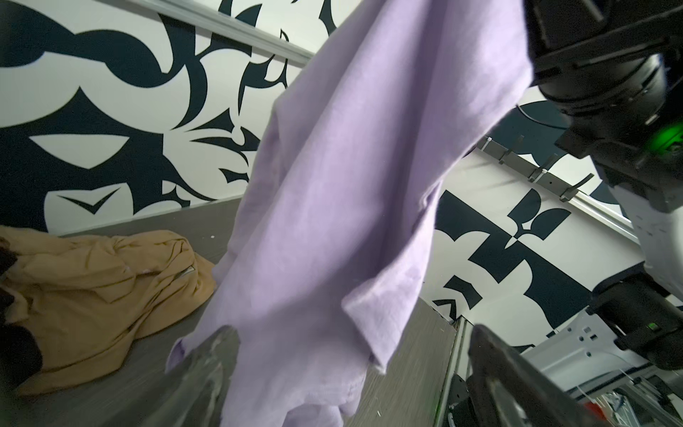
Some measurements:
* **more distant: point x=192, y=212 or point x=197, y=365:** point x=192, y=212
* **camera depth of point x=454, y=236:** 733 millimetres
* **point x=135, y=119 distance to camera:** 465 millimetres
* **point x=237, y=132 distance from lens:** 656 millimetres
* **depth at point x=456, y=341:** 676 millimetres
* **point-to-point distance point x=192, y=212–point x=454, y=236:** 744 millimetres
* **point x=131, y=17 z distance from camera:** 385 millimetres
